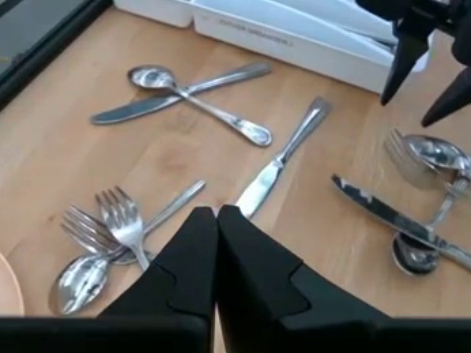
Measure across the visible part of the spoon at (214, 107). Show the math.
True span ≈ 17.1 cm
Opposite edges: (135, 68), (271, 136)
Span in the image = √((271 − 135)² + (136 − 68)²) = 152 px
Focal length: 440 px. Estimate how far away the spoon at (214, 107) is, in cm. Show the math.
Depth = focal length × true span / span in the image = 440 × 17.1 / 152 = 49.5 cm
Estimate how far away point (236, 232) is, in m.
0.090
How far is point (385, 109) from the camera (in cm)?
47.1
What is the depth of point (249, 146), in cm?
43.8
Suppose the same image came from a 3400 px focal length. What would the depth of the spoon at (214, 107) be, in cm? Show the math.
Depth = focal length × true span / span in the image = 3400 × 17.1 / 152 = 382.5 cm
